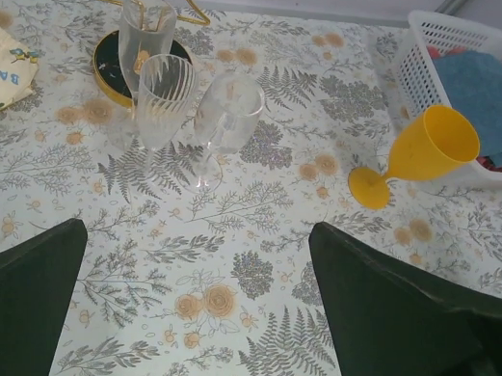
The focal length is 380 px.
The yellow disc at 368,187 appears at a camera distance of 23.8 inches.
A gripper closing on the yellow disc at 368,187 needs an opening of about 3.0 inches.
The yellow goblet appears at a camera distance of 17.9 inches.
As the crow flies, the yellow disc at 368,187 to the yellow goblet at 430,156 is 6.1 inches.
